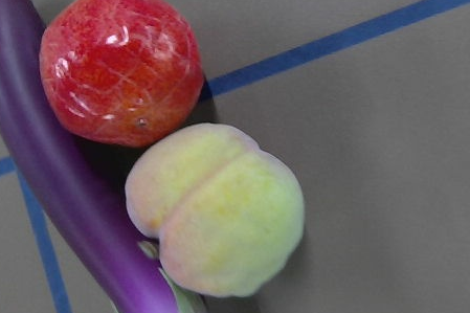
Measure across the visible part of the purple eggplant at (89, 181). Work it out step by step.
Physical span ≈ 4.6 cm
Edge pixels: (44, 208), (121, 164)
Span in pixels = √((121 − 44)² + (208 − 164)²) = 89 px
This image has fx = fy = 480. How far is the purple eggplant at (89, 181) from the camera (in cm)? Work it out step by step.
Distance = focal length × physical span / span in pixels = 480 × 4.6 / 89 = 24.8 cm
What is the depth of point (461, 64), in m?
0.252
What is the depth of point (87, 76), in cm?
21.1
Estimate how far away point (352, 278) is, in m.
0.259
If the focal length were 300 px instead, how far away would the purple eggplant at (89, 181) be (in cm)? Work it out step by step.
Distance = focal length × physical span / span in pixels = 300 × 4.6 / 89 = 15.5 cm
